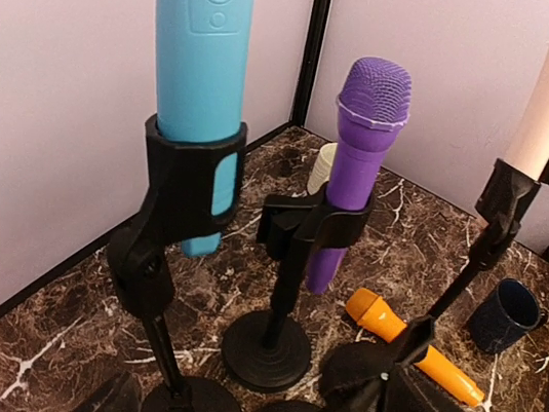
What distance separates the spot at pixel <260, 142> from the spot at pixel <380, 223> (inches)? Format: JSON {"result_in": 13.3}
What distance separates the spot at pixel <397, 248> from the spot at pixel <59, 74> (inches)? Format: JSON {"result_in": 22.4}
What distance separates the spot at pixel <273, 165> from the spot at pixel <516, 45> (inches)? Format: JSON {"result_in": 22.3}
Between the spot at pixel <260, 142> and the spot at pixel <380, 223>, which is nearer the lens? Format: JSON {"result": "spot at pixel <380, 223>"}
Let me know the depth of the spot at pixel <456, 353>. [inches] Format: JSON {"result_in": 17.0}
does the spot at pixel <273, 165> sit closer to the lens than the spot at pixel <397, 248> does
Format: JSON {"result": false}
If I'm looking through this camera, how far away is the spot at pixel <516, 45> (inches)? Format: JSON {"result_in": 21.1}
